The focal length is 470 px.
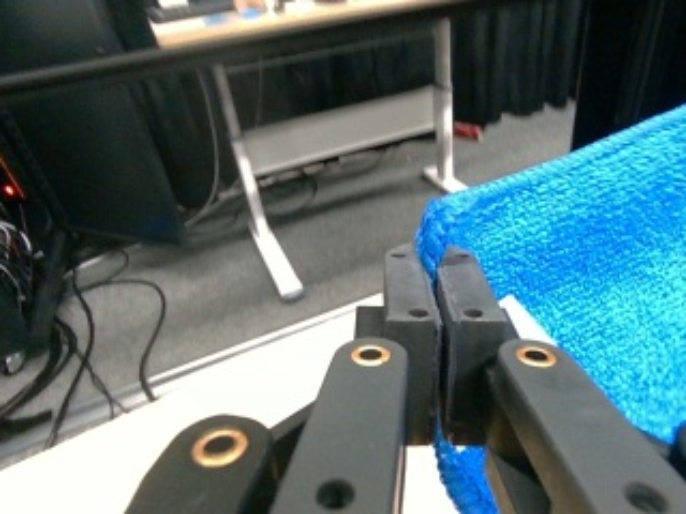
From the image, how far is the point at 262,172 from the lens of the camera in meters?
1.572

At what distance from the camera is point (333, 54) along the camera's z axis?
1.814m

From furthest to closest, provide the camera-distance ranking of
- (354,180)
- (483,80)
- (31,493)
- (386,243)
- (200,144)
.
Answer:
(483,80)
(354,180)
(200,144)
(386,243)
(31,493)

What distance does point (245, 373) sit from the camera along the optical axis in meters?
0.350

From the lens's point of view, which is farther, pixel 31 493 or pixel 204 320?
pixel 204 320

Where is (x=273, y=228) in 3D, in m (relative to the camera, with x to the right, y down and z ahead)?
(-0.255, -0.107, 1.754)

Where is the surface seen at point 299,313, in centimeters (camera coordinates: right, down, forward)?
(-12.5, 16.4, 136.2)

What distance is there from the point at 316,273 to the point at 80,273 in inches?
32.92

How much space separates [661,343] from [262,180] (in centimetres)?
198.8

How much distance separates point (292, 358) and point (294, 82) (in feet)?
5.398

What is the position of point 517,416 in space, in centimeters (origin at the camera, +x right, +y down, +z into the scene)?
(2.4, 2.2, 6.3)

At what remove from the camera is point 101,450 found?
0.317 m

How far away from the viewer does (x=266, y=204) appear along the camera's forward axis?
6.217ft

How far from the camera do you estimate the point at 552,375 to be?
6.5 cm

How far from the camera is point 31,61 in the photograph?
1312 millimetres

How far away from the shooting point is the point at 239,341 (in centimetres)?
130.8

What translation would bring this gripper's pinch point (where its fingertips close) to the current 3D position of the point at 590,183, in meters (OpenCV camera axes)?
(0.047, -0.027, 0.007)

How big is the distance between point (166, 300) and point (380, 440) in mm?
1548

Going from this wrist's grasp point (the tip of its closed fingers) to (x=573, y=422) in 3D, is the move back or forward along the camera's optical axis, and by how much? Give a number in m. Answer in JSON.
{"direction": "back", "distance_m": 0.057}

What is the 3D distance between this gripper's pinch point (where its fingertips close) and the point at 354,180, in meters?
1.877

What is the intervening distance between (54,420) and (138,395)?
0.187m

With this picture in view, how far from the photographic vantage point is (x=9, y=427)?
1125 mm

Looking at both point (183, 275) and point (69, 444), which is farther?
point (183, 275)

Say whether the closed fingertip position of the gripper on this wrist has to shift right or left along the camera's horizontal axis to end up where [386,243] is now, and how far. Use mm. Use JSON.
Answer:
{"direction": "right", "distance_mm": 132}

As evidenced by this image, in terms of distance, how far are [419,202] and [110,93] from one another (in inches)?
41.43

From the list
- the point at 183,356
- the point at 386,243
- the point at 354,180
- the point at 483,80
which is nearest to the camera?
the point at 183,356

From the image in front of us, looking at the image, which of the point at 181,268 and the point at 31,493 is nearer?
the point at 31,493
